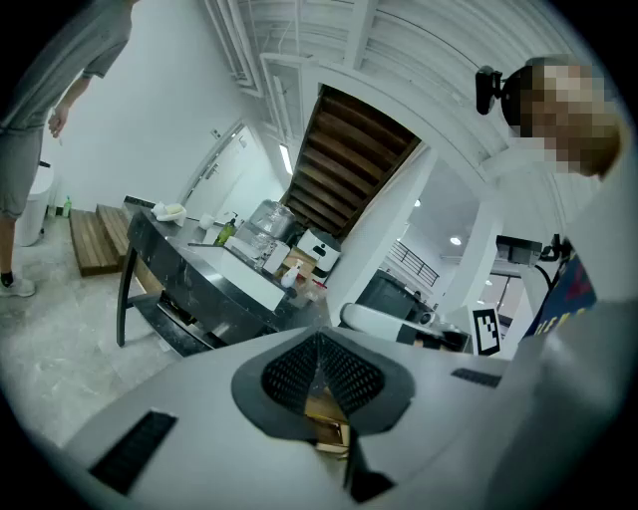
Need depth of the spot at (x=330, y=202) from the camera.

2.46 meters

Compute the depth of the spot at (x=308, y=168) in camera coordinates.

2.22 meters

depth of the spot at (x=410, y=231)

6.45 meters

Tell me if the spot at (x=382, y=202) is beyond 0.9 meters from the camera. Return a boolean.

true

